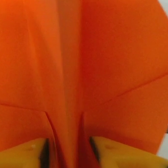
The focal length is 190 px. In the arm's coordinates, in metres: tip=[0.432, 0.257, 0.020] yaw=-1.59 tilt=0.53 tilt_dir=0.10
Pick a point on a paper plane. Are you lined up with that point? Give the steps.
Paper plane: pixel (65, 55)
Going straight down, the gripper lands at: (69, 147)
Offset right in the image: about 0.000 m
Offset up in the image: about 0.043 m
Image right, in the arm's axes = (cos(yaw), sin(yaw)) = (cos(-1.59), sin(-1.59)) = (-0.019, -1.000)
Image up, in the arm's axes = (-sin(yaw), cos(yaw)) = (1.000, -0.019)
Move = offset right * image right + offset up * image up = 0.000 * (-0.019, -1.000) + 0.043 * (1.000, -0.019) = (0.043, -0.001) m
Target = tip + move = (0.432, 0.257) + (0.043, -0.001) = (0.475, 0.256) m
Length of the move = sqrt(0.043^2 + (-0.001)^2) = 0.043 m
Lined up (within 0.02 m)? 0.043 >= 0.02, so no
